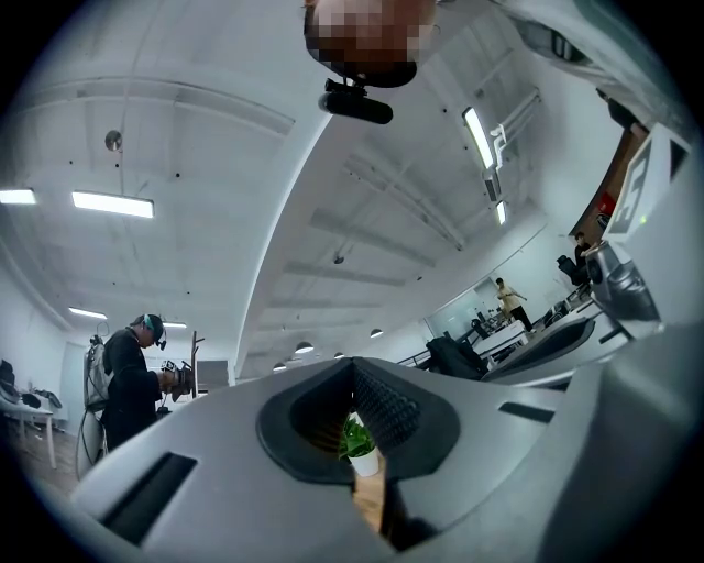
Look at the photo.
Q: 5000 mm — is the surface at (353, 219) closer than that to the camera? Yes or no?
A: yes
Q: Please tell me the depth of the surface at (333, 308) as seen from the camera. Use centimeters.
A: 591.3 cm
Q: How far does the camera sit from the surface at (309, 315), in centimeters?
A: 563.9 cm
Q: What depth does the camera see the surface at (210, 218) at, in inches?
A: 84.0 in
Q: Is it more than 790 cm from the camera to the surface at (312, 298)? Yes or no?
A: no
